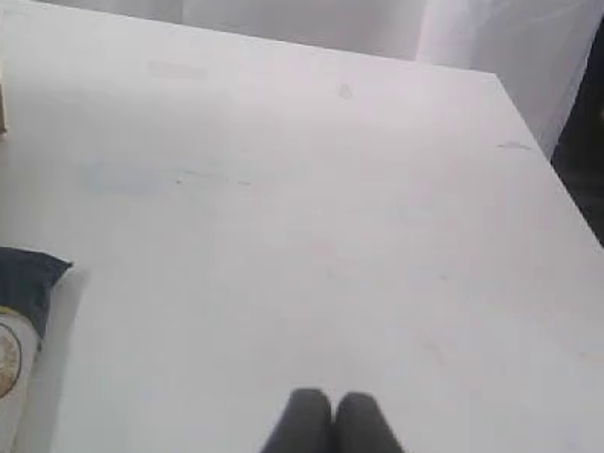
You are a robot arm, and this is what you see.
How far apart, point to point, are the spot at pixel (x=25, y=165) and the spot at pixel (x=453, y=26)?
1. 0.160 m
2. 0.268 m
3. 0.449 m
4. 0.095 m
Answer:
3. 0.449 m
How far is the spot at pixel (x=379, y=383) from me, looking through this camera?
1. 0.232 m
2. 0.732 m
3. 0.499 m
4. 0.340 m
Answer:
4. 0.340 m
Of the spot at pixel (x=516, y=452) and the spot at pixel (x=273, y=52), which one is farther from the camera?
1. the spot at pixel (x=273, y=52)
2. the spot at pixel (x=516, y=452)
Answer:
1. the spot at pixel (x=273, y=52)
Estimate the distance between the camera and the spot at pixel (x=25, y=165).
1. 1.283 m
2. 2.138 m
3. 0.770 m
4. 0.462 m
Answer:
4. 0.462 m
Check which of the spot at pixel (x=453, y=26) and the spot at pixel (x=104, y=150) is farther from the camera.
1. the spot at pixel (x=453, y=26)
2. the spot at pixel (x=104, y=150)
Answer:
1. the spot at pixel (x=453, y=26)
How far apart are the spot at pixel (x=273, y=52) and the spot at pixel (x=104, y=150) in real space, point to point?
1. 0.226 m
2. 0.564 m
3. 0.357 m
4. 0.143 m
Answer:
1. 0.226 m
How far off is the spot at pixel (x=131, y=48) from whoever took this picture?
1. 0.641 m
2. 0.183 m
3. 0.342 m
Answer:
1. 0.641 m
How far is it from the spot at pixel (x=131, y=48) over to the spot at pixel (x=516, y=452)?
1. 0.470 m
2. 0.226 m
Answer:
1. 0.470 m
